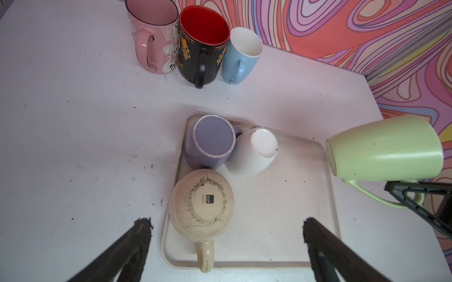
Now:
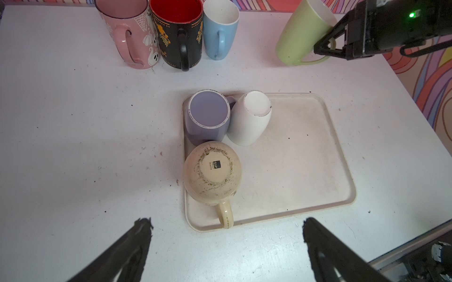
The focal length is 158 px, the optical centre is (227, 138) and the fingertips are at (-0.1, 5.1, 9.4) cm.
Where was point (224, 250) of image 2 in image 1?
out of view
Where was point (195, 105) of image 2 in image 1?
[201, 129]
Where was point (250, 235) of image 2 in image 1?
[226, 281]
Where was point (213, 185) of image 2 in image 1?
[201, 221]
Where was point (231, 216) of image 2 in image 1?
[212, 258]
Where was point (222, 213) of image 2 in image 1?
[203, 253]
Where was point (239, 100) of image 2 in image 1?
[246, 133]
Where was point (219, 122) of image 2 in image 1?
[221, 152]
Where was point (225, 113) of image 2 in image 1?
[230, 144]
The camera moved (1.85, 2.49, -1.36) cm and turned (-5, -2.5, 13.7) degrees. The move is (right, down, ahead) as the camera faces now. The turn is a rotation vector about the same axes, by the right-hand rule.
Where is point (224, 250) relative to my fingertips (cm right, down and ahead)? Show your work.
Same point in image 1: out of view, so can't triangulate
Estimated depth: about 28.5 cm
Right of the camera: about -0.6 cm
Down from the camera: about 18.9 cm
From the fingertips = (right, down, depth) - fingertips = (-0.6, 18.9, 28.5) - (-0.1, 5.1, 9.4) = (-0.5, 13.8, 19.1) cm
If I closed now, would that point be between the fingertips? no
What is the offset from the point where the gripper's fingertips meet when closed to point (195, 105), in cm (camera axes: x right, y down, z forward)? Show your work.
Same point in image 1: (201, 129)
Lens distortion: small, but non-square pixels can throw off triangulation
Estimated depth: about 27.2 cm
Right of the camera: about -5.5 cm
Down from the camera: about -5.2 cm
From the fingertips = (right, down, depth) - fingertips = (-5.5, -5.2, 27.2) - (-0.1, 5.1, 9.4) = (-5.4, -10.3, 17.8) cm
If I closed now, would that point be between the fingertips? no
